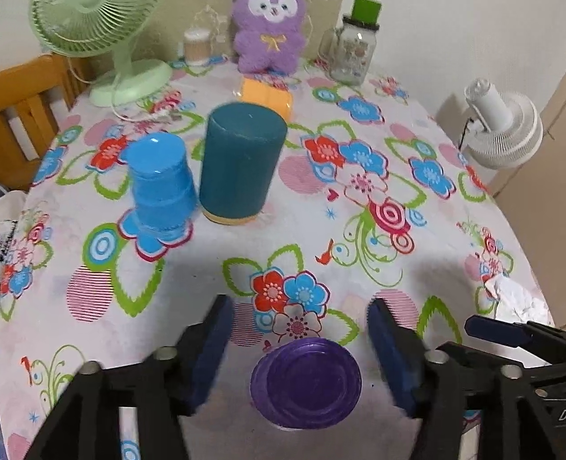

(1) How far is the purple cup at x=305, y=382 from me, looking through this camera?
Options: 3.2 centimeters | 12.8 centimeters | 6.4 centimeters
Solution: 12.8 centimeters
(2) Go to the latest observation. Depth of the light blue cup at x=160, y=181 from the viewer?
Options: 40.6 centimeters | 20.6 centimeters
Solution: 20.6 centimeters
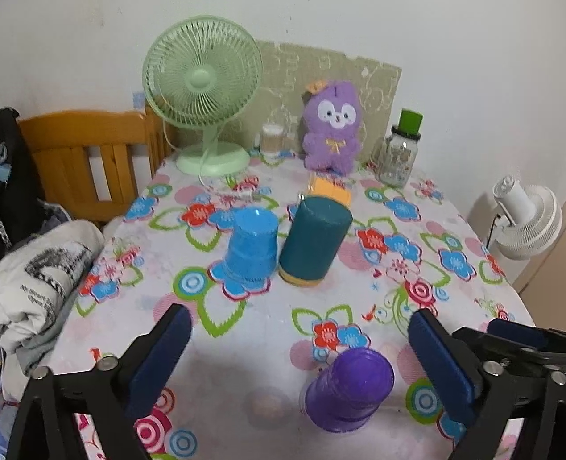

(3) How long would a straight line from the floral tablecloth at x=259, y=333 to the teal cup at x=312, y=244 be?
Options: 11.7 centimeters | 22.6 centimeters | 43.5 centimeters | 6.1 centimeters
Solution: 11.7 centimeters
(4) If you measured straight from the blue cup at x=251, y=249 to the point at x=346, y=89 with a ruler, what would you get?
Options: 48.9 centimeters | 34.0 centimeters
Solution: 48.9 centimeters
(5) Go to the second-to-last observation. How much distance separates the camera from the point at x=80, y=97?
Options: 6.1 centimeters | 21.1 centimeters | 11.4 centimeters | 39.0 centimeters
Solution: 39.0 centimeters
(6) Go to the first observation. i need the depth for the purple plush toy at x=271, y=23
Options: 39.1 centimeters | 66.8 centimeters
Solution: 39.1 centimeters
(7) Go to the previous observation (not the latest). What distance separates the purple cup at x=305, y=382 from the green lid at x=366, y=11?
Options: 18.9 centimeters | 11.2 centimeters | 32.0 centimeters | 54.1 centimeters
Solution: 54.1 centimeters
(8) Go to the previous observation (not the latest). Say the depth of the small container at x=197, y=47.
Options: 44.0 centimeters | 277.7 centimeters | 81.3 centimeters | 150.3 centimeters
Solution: 44.0 centimeters
